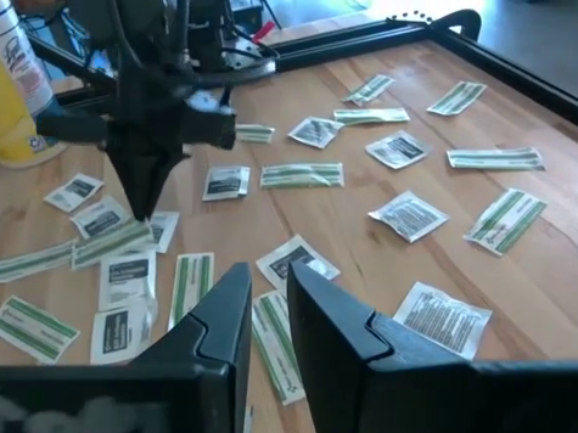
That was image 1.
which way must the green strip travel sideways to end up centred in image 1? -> right
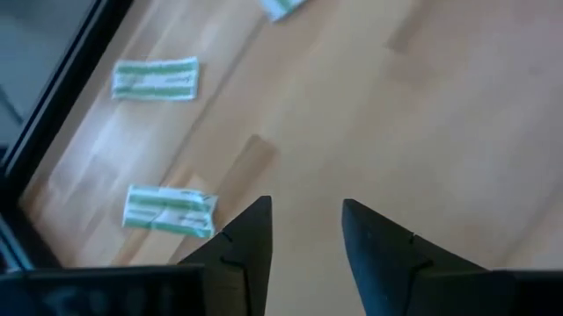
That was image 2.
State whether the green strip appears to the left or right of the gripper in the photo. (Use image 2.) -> left
